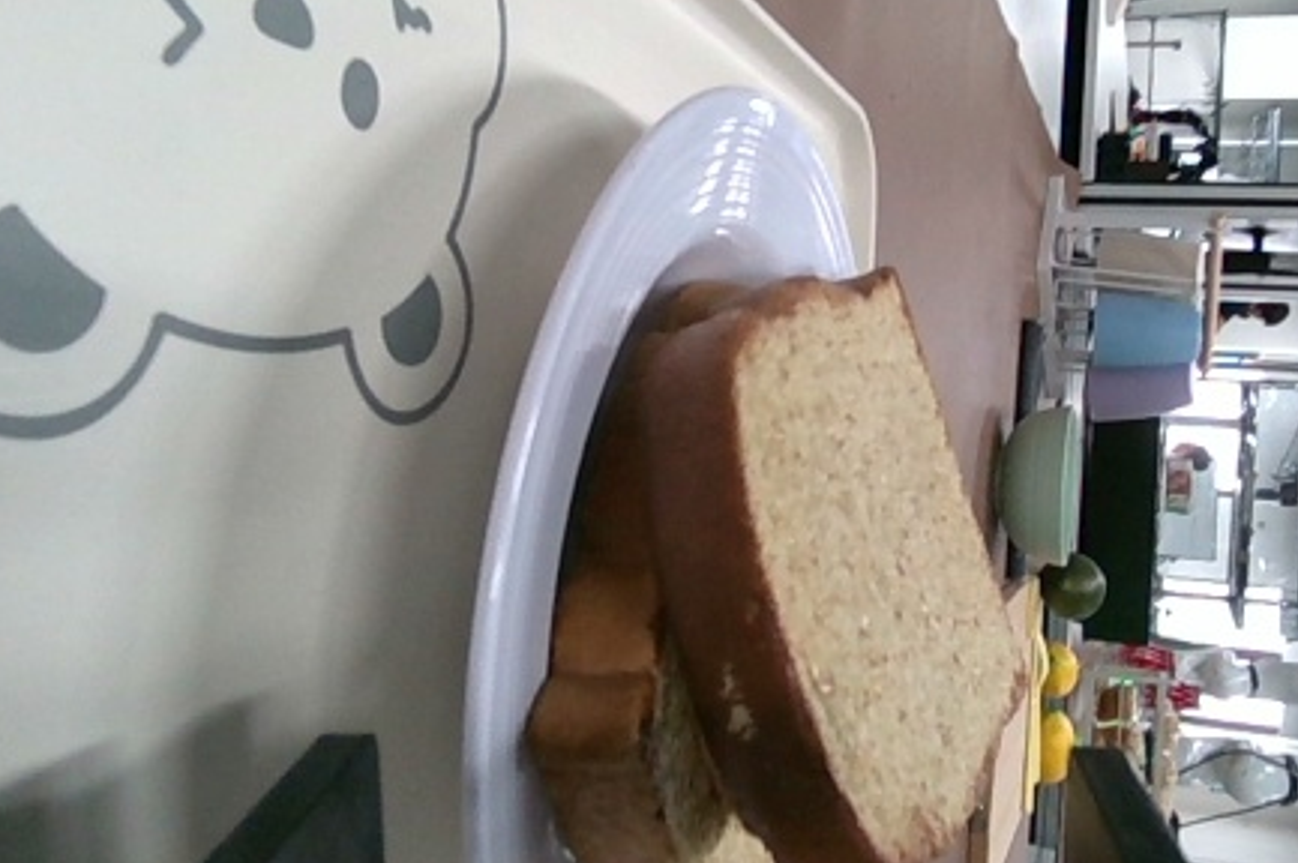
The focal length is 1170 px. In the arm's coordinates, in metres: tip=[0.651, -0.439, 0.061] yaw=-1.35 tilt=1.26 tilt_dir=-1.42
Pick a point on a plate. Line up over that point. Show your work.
Plate: at (729, 199)
Where the gripper would land: (532, 773)
Gap right in the image ≈ 0.095 m
Gap up in the image ≈ 0.083 m
Image right, in the arm's axes = (cos(yaw), sin(yaw)) = (cos(-1.35), sin(-1.35)) = (0.219, -0.976)
Image up, in the arm's axes = (-sin(yaw), cos(yaw)) = (0.976, 0.219)
Move = gap right * image right + gap up * image up = 0.095 * (0.219, -0.976) + 0.083 * (0.976, 0.219) = (0.102, -0.075) m
New position = tip + move = (0.651, -0.439) + (0.102, -0.075) = (0.753, -0.514) m
Length of the move = sqrt(0.102^2 + (-0.075)^2) = 0.127 m
Already lined up (within 0.02 m)? 0.127 >= 0.02, so no
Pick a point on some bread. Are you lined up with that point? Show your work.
Bread: at (855, 666)
Where the gripper would land: (532, 773)
Gap right in the image ≈ 0.039 m
Gap up in the image ≈ 0.006 m
Image right, in the arm's axes = (cos(yaw), sin(yaw)) = (cos(-1.35), sin(-1.35)) = (0.219, -0.976)
Image up, in the arm's axes = (-sin(yaw), cos(yaw)) = (0.976, 0.219)
Move = gap right * image right + gap up * image up = 0.039 * (0.219, -0.976) + 0.006 * (0.976, 0.219) = (0.014, -0.037) m
New position = tip + move = (0.651, -0.439) + (0.014, -0.037) = (0.665, -0.476) m
Length of the move = sqrt(0.014^2 + (-0.037)^2) = 0.040 m
Lined up (within 0.02 m)? 0.040 >= 0.02, so no
